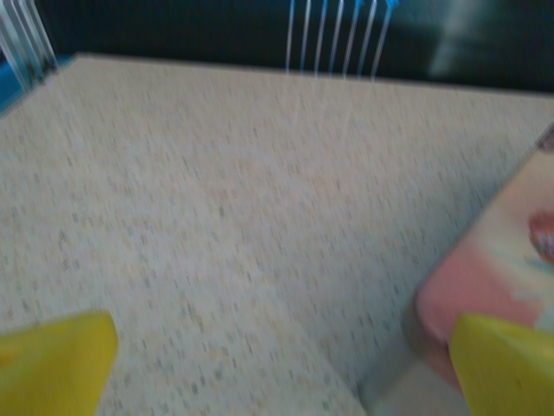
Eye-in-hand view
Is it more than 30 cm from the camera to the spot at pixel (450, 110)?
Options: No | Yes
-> Yes
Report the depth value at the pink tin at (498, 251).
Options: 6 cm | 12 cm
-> 12 cm
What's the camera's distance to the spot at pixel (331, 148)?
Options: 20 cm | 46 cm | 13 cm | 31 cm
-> 31 cm
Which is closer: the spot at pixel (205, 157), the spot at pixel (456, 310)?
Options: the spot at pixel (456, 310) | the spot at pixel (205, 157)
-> the spot at pixel (456, 310)
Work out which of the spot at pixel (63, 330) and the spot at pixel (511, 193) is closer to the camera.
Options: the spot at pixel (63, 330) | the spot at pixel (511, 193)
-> the spot at pixel (63, 330)
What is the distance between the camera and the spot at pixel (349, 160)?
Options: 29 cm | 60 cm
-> 29 cm
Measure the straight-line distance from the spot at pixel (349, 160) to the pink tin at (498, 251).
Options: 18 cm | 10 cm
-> 18 cm
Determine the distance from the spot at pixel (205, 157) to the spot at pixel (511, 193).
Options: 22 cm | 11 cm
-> 22 cm
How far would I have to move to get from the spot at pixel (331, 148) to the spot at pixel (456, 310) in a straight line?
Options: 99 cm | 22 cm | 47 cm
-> 22 cm
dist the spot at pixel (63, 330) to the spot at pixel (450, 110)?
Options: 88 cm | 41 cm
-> 41 cm
